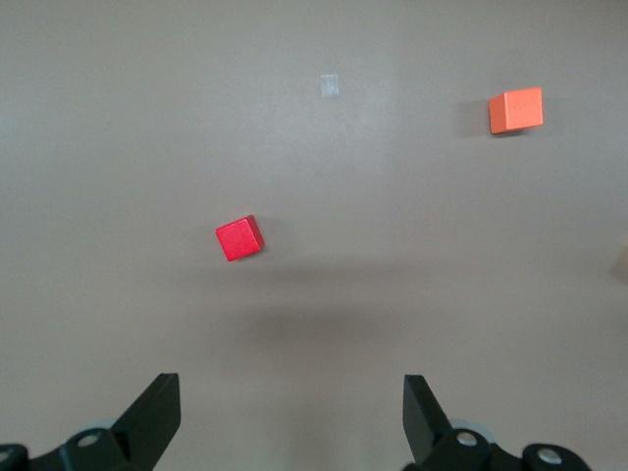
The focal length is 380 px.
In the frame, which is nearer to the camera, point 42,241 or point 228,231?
point 228,231

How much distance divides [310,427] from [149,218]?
41.6 centimetres

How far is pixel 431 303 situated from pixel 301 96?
36.4 centimetres

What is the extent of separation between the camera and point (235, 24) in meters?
0.523

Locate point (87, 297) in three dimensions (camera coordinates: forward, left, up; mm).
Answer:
(580, 353, -89)

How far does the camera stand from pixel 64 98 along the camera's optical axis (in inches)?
21.10

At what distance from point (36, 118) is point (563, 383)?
89.9cm

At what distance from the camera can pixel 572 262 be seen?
1.898 ft

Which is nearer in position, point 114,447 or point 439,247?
point 114,447

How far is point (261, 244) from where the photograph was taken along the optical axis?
548mm

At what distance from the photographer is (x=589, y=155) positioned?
21.83 inches

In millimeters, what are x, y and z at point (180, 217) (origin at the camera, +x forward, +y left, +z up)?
(563, 203, 33)

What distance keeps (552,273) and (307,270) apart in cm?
37.7

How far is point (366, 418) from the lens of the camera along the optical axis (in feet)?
2.016

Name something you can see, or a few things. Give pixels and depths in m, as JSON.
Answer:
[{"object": "orange block", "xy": [516, 109], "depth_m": 0.504}]

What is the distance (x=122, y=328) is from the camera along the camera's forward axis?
0.588 metres

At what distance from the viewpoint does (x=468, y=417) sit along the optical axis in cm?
61.6

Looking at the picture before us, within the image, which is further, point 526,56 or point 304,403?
point 304,403
